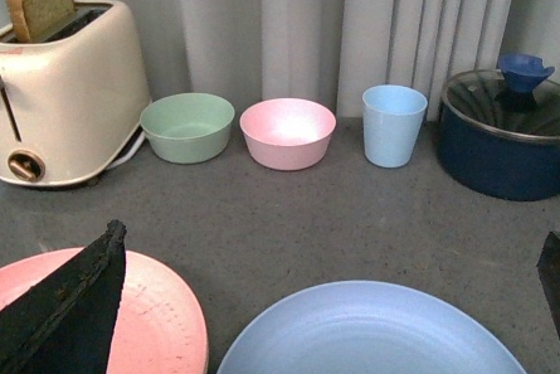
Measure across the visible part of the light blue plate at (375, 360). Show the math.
Real size: about 20.9 cm
Edges: (225, 355), (511, 355)
Size in pixels = 511 - 225 = 286 px
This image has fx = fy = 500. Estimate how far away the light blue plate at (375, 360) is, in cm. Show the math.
Depth = focal length * real size / size in pixels = 500 * 20.9 / 286 = 36.5 cm
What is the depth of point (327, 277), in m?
0.466
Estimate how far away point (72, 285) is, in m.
0.080
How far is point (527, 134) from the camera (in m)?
0.523
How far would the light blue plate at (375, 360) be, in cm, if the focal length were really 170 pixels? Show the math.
Depth = focal length * real size / size in pixels = 170 * 20.9 / 286 = 12.4 cm
